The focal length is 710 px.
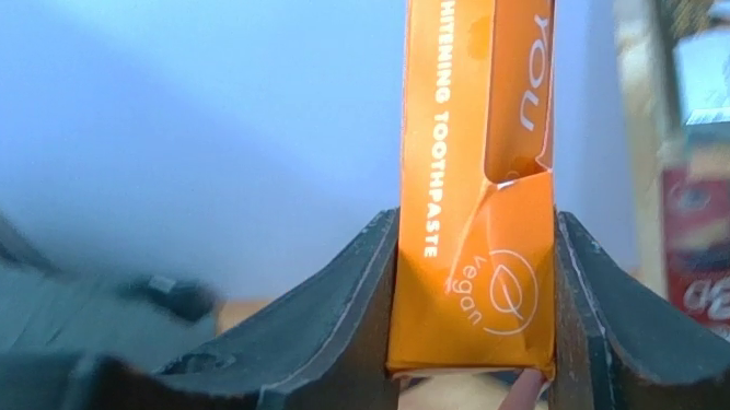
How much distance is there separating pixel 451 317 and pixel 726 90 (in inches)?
9.16

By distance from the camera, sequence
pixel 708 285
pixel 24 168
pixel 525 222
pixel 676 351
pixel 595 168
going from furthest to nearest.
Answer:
pixel 24 168 > pixel 595 168 > pixel 708 285 > pixel 525 222 > pixel 676 351

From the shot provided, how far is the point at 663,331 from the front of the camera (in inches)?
3.16

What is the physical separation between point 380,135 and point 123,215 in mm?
358

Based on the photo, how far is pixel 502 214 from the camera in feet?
0.391

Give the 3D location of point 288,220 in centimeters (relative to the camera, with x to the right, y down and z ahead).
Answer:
(-8.4, 1.6, 84.3)

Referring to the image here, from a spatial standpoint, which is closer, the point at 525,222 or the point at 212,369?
the point at 212,369

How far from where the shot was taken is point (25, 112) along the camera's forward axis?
790 mm

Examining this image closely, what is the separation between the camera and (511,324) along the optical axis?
0.384 ft

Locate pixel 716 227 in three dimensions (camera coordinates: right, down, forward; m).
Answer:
(0.261, 0.018, 0.495)

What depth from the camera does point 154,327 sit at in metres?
0.884

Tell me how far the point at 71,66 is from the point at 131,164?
132 millimetres

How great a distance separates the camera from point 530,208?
11.9 cm

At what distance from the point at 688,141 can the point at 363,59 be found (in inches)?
15.69

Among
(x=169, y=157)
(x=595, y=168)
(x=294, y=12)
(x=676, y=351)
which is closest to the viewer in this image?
(x=676, y=351)

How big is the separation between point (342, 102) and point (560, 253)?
23.38 inches

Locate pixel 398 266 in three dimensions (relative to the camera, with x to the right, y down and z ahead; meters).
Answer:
(0.006, 0.010, 0.122)

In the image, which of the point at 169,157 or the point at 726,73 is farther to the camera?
the point at 169,157

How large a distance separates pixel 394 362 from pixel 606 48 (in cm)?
54.1

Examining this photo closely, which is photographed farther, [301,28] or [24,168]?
[24,168]

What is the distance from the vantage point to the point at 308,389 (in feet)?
0.213

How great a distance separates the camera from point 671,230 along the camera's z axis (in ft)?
1.666

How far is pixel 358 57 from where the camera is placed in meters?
0.650
